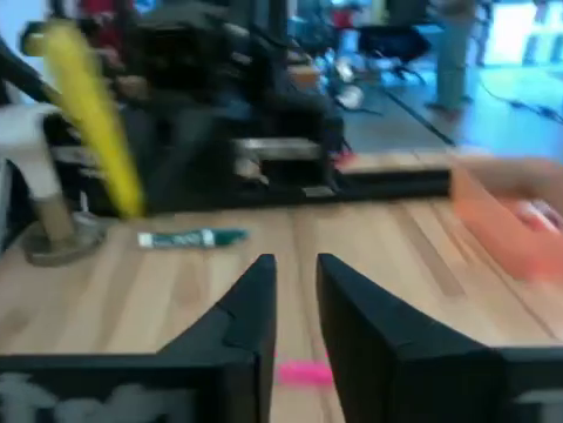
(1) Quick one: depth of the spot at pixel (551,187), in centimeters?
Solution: The spot at pixel (551,187) sits about 50.6 cm away.
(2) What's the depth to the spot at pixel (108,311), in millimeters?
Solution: Approximately 378 mm.
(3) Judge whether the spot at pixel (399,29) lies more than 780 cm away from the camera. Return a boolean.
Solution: False
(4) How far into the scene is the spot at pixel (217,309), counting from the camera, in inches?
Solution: Looks like 2.8 in.
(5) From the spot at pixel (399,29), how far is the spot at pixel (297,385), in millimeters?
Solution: Around 4037 mm, point to point.
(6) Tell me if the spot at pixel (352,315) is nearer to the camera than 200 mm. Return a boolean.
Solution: True
